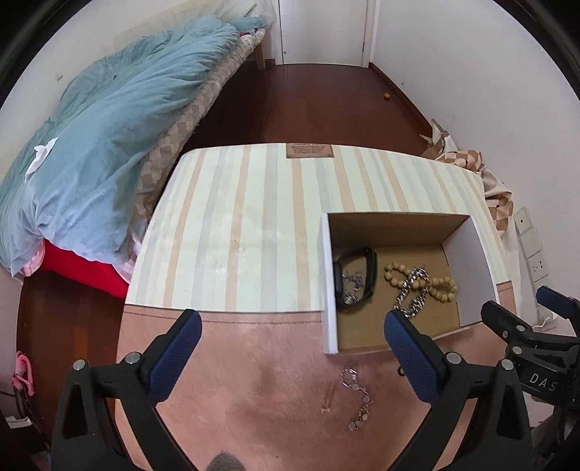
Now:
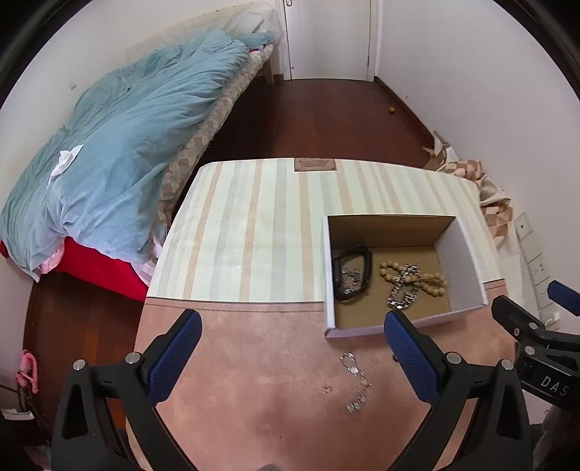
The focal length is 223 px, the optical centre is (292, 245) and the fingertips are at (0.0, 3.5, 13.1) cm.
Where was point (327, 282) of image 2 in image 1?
[328, 290]
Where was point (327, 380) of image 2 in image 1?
[326, 398]
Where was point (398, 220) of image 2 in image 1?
[406, 218]
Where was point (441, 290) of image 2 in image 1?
[450, 295]
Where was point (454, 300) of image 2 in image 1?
[463, 306]
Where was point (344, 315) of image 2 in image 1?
[345, 326]
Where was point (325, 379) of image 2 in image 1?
[323, 398]
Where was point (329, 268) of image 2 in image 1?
[330, 274]
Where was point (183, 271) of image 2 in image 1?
[162, 275]
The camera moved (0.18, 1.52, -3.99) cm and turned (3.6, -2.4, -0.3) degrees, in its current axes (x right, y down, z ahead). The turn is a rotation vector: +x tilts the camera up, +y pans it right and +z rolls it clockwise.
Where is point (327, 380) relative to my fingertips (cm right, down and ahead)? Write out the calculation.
In image 1: (326, 398)
Lens distortion: too large to triangulate
Depth ≈ 21.0 cm
Right of the camera ≈ 3.9 cm
Down from the camera ≈ 14.8 cm
From the fingertips = (right, down, depth) - fingertips = (3.9, 14.8, 21.0) - (0.0, 3.5, 13.1) = (3.9, 11.3, 7.9) cm
Between the fingers? no
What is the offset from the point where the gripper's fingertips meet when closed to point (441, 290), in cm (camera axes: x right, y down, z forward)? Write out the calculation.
In image 1: (450, 295)
Lens distortion: too large to triangulate
Depth ≈ 23.9 cm
Right of the camera ≈ 19.5 cm
Down from the camera ≈ 5.8 cm
From the fingertips = (right, down, depth) - fingertips = (19.5, 5.8, 23.9) - (0.0, 3.5, 13.1) = (19.5, 2.3, 10.8) cm
Between the fingers? no
